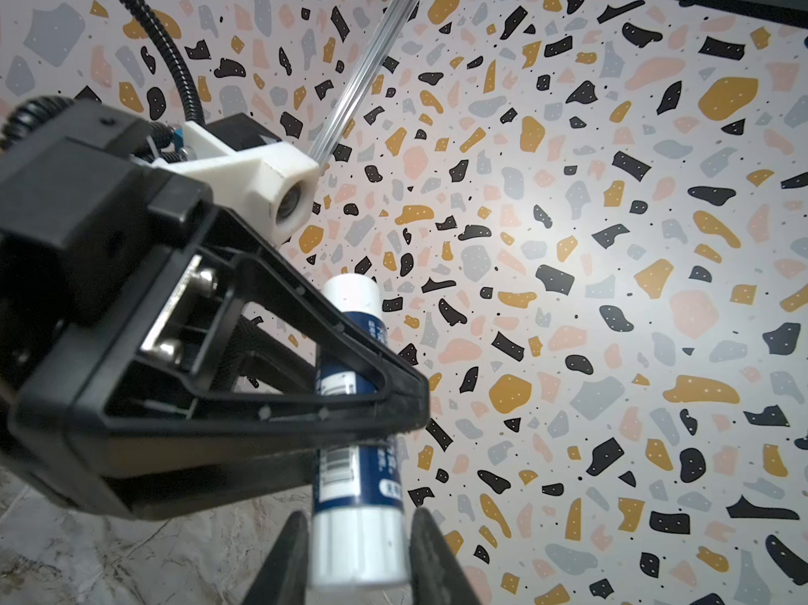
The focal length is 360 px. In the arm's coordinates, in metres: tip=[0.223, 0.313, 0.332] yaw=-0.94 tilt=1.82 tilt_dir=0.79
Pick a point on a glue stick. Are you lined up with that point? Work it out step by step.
Glue stick: pixel (356, 487)
Going straight down, the gripper lands at: (355, 527)
Offset right in the image ≈ -0.005 m
Offset up in the image ≈ 0.000 m
Image right, in the arm's axes = (cos(yaw), sin(yaw)) = (cos(-0.94), sin(-0.94)) = (0.590, -0.808)
Image up, in the arm's axes = (-sin(yaw), cos(yaw)) = (0.808, 0.590)
Move = offset right × image right + offset up × image up = -0.005 × (0.590, -0.808) + 0.000 × (0.808, 0.590) = (-0.003, 0.004) m
Target = tip + move = (0.223, 0.313) + (-0.003, 0.004) = (0.220, 0.317) m
Distance to move = √((-0.003)² + 0.004²) = 0.005 m
Lined up (within 0.02 m)? 0.005 < 0.02, so yes
